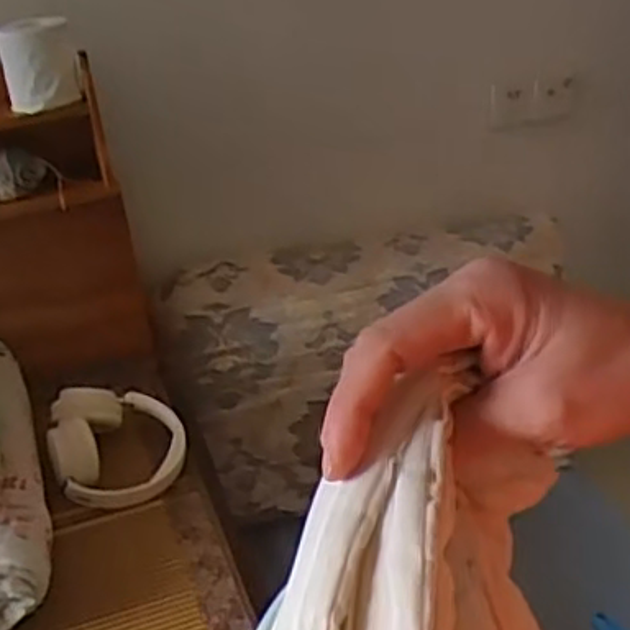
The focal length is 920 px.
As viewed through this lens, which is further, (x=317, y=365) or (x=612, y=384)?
(x=317, y=365)

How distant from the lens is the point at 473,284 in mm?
292

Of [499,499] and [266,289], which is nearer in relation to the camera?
[499,499]

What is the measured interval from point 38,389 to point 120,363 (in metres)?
0.139

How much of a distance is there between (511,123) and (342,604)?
4.796 feet

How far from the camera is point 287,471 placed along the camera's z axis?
1.470 m

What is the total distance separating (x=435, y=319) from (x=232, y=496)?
120.4 cm

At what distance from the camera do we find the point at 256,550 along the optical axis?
1453 millimetres

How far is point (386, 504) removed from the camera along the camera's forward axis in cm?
27.8

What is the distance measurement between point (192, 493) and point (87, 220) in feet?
1.346

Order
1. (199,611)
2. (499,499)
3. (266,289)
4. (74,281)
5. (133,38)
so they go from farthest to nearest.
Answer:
(133,38) → (266,289) → (74,281) → (199,611) → (499,499)

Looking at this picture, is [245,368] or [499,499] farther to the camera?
[245,368]

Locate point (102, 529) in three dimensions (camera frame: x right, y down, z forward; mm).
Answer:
(-243, 244, 1053)

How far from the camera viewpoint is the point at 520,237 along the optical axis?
5.222ft

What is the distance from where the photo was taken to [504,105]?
1.594 meters

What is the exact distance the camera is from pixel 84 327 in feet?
4.368

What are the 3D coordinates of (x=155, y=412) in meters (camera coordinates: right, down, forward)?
(-0.206, 0.126, 1.185)

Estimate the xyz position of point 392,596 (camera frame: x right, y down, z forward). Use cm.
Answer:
(2.3, 8.2, 27.2)

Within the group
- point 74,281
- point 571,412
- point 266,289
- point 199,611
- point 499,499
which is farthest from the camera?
point 266,289

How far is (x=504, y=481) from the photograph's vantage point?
320mm

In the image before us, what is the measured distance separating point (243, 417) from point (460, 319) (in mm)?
1163

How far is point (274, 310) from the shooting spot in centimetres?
142.7

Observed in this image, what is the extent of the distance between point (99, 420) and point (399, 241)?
62.4 cm
